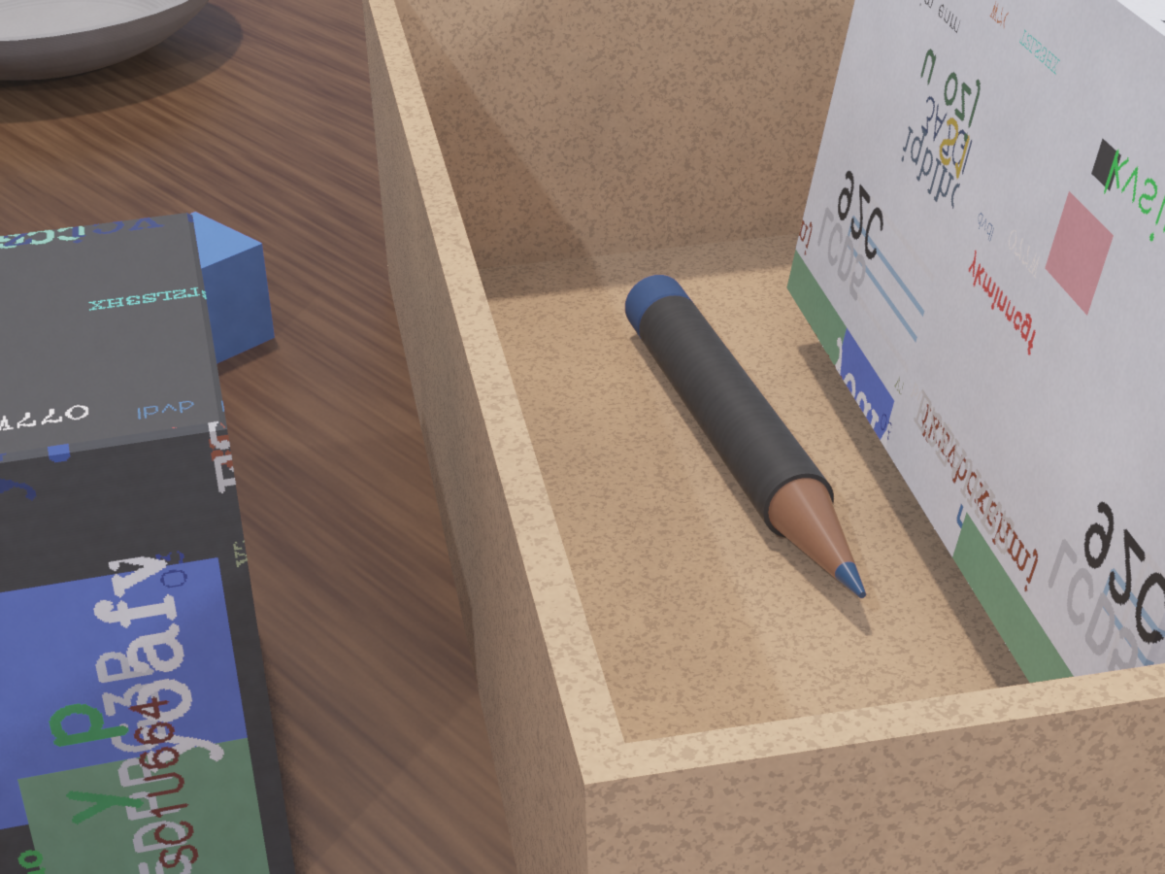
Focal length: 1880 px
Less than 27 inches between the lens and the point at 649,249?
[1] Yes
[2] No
1
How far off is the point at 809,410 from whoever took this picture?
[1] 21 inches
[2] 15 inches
2
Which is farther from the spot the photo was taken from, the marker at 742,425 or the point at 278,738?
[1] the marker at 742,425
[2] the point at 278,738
1
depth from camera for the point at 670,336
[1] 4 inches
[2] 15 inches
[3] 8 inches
2
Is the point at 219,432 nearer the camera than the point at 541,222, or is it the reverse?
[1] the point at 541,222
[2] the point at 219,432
2
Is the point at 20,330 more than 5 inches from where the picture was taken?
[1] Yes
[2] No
1
